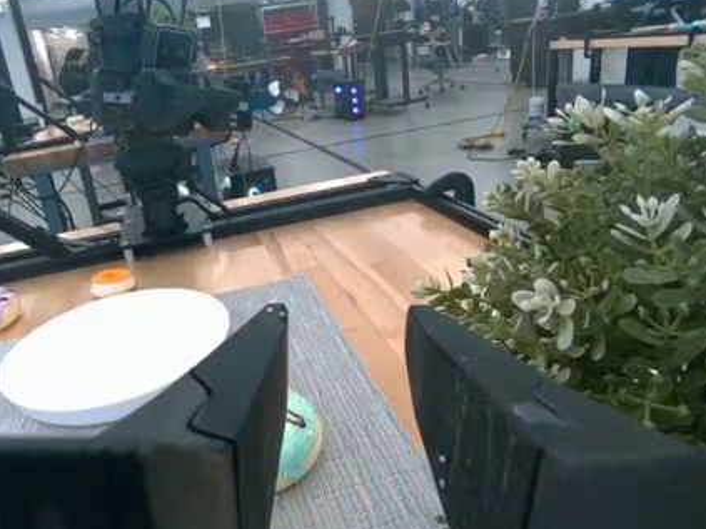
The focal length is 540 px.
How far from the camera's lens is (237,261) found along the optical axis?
673 mm

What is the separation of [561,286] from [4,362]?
456mm

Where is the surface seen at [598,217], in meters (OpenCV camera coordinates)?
(0.068, -0.013, 0.160)

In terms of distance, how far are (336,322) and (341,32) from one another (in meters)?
4.197

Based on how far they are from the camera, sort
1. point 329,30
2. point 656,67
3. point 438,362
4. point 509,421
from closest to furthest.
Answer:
point 509,421
point 438,362
point 656,67
point 329,30

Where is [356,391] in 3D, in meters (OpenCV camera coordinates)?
(0.001, 0.095, 0.411)

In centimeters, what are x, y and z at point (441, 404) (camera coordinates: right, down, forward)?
(1.4, 2.2, 8.8)

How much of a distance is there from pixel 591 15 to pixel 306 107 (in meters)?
2.039

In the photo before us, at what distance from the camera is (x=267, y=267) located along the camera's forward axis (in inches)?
25.43

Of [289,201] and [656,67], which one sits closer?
[289,201]

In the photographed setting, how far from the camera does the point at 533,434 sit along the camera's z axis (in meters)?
0.063

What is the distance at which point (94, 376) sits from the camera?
44.3cm

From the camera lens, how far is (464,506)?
0.081 m

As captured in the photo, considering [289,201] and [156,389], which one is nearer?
[156,389]

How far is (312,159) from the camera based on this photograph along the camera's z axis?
11.883 feet

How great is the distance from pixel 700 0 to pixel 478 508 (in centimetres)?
408.8

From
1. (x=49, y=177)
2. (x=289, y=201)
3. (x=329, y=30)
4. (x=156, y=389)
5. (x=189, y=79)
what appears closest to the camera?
(x=156, y=389)

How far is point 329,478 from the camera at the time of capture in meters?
0.332

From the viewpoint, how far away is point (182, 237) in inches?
28.69

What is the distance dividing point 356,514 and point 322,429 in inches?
2.94

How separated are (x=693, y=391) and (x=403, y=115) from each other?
178.07 inches

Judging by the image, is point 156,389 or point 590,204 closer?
point 590,204

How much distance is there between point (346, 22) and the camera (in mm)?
4247
